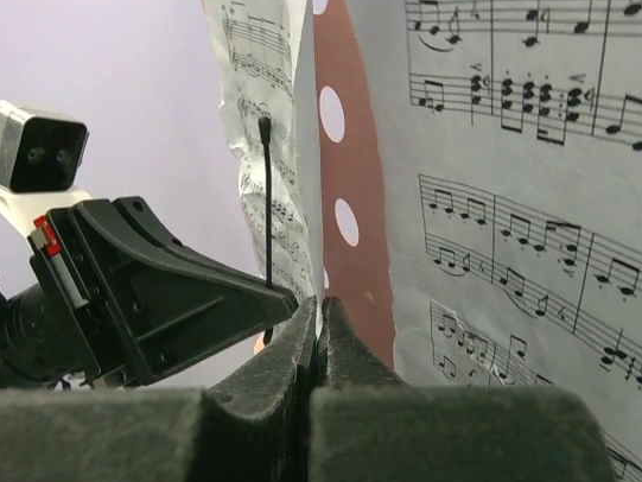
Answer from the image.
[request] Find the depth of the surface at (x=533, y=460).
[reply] 2.9 centimetres
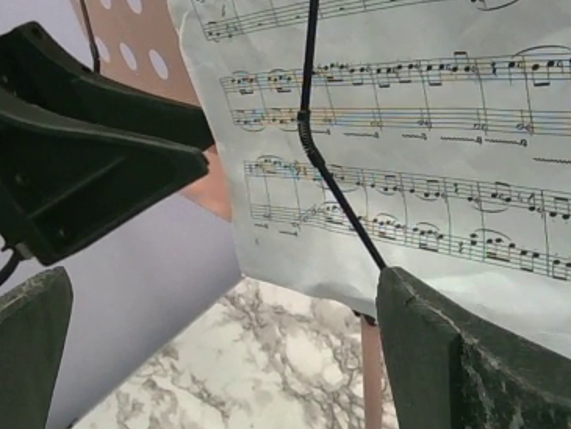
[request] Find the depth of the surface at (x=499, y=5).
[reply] 17.0 centimetres
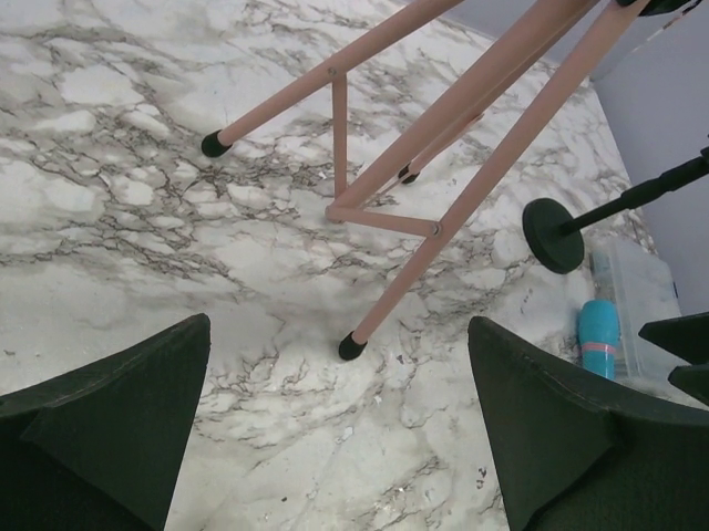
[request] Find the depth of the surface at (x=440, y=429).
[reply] 40.7 centimetres
